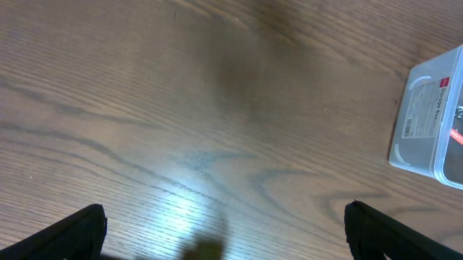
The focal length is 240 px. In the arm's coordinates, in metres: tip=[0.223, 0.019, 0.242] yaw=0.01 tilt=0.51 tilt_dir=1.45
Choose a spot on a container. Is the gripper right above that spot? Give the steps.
Container: at (427, 152)
Going straight down, the gripper lands at: (218, 160)
Offset right in the image ≈ 0.252 m
Offset up in the image ≈ 0.018 m
Image right, in the arm's axes = (cos(yaw), sin(yaw)) = (cos(0.01), sin(0.01)) = (1.000, 0.010)
Image up, in the arm's axes = (-sin(yaw), cos(yaw)) = (-0.010, 1.000)
Move = offset right * image right + offset up * image up = 0.252 * (1.000, 0.010) + 0.018 * (-0.010, 1.000) = (0.252, 0.021) m
Target = tip + move = (0.223, 0.019) + (0.252, 0.021) = (0.475, 0.040) m
Length of the move = sqrt(0.252^2 + 0.021^2) = 0.253 m
Lined up (within 0.02 m)? 0.253 >= 0.02, so no
